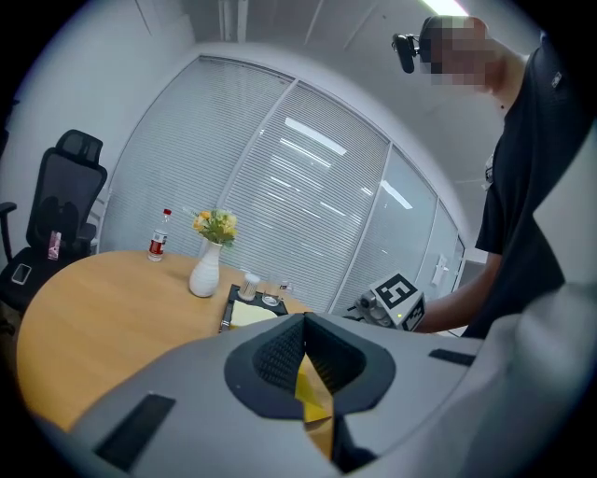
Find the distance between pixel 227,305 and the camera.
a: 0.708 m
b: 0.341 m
b: 0.341 m
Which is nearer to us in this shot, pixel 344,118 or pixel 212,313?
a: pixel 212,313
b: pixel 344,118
a: pixel 212,313
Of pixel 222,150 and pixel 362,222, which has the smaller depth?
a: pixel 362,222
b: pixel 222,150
b: pixel 222,150
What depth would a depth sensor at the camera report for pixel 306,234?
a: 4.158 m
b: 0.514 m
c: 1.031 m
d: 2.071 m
c: 1.031 m
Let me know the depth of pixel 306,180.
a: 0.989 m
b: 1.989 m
a: 0.989 m
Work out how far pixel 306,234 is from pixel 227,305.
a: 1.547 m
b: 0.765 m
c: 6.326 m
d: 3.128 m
b: 0.765 m
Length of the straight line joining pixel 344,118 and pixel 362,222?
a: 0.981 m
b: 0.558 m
a: 0.981 m
